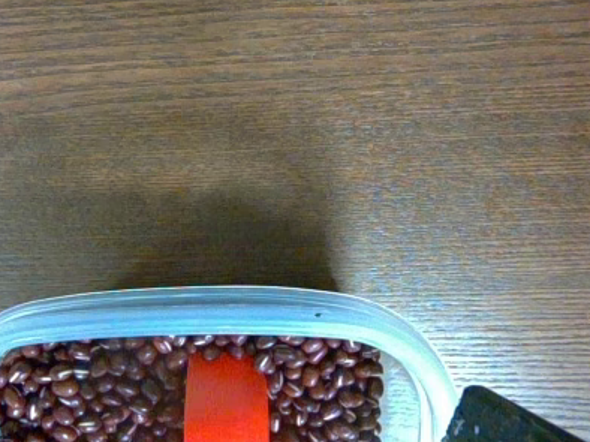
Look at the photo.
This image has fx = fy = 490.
> my fingertips and the red scoop, less than 30 mm apart? (yes/no)
no
